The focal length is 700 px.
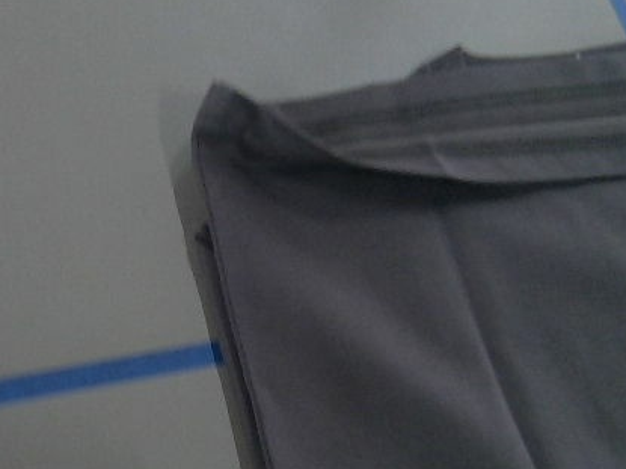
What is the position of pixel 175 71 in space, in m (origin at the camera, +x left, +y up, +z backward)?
(0.061, 0.072, -0.314)

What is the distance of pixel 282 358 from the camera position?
27.0 centimetres

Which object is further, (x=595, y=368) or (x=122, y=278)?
(x=595, y=368)

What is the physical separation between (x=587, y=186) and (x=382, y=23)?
12.3 cm

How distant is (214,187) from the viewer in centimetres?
29.4

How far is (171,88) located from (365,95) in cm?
8.8

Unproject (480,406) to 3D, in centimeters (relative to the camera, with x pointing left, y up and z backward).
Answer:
(-6.6, -6.8, -28.1)

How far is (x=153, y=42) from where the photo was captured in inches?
12.49

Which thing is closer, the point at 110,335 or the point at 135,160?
the point at 110,335

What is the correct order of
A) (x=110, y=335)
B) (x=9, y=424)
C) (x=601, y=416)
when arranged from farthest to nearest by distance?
(x=601, y=416)
(x=110, y=335)
(x=9, y=424)

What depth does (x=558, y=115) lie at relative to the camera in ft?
1.146

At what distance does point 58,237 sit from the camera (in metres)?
0.271

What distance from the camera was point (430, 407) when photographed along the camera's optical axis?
276mm

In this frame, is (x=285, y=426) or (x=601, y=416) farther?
(x=601, y=416)

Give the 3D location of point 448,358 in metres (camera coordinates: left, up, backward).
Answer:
(-0.055, -0.050, -0.286)

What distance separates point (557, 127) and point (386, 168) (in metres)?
0.090

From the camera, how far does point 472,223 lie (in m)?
0.314

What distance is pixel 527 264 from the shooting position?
31.2 cm

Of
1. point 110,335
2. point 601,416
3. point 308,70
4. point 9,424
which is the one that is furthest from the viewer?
point 308,70

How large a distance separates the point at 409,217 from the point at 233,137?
84mm

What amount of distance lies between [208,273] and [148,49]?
110 millimetres

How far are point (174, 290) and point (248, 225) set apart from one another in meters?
0.042

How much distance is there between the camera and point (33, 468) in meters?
0.235
